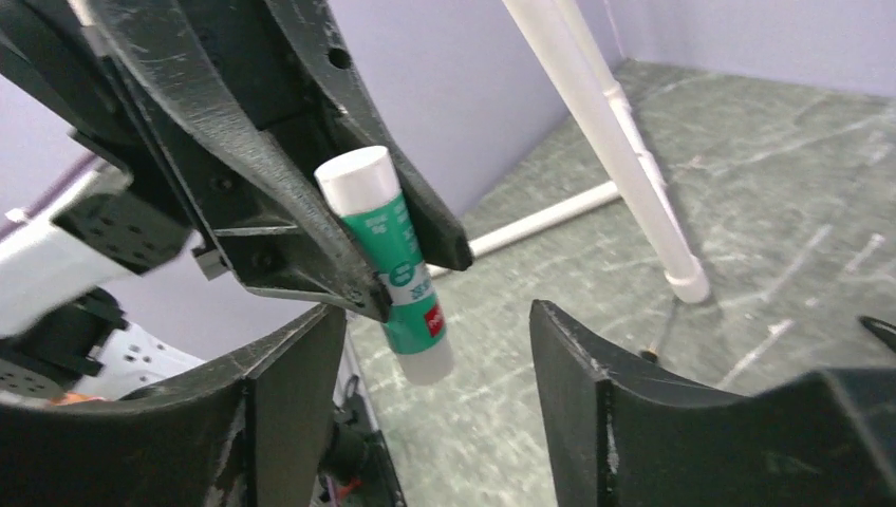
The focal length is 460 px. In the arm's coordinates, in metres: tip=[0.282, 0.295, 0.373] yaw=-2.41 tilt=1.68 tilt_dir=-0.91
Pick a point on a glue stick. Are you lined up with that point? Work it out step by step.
Glue stick: at (356, 179)
Spot straight below the gripper: (438, 308)
Gap right in the image ≈ 0.013 m (as if seen from straight overhead; perspective puts the point's pixel left of the landing spot)
Gap up in the image ≈ -0.001 m
Image right, in the arm's axes = (cos(yaw), sin(yaw)) = (cos(-2.41), sin(-2.41)) = (-0.744, -0.668)
Image up, in the arm's axes = (-sin(yaw), cos(yaw)) = (0.668, -0.744)
Move = gap right * image right + gap up * image up = 0.013 * (-0.744, -0.668) + (-0.001) * (0.668, -0.744) = (-0.010, -0.008) m
Target = tip + move = (0.282, 0.295) + (-0.010, -0.008) = (0.272, 0.287) m
Length of the move = sqrt((-0.010)^2 + (-0.008)^2) = 0.013 m
Lined up (within 0.02 m)? 0.013 < 0.02, so yes
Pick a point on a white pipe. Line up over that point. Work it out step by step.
White pipe: at (539, 21)
Spot straight below the gripper: (438, 308)
Gap right in the image ≈ 0.062 m
Gap up in the image ≈ 0.207 m
Image right, in the arm's axes = (cos(yaw), sin(yaw)) = (cos(-2.41), sin(-2.41)) = (-0.744, -0.668)
Image up, in the arm's axes = (-sin(yaw), cos(yaw)) = (0.668, -0.744)
Move = gap right * image right + gap up * image up = 0.062 * (-0.744, -0.668) + 0.207 * (0.668, -0.744) = (0.092, -0.195) m
Target = tip + move = (0.282, 0.295) + (0.092, -0.195) = (0.374, 0.100) m
Length of the move = sqrt(0.092^2 + (-0.195)^2) = 0.216 m
Lined up before the move (within 0.02 m)? 0.216 >= 0.02, so no
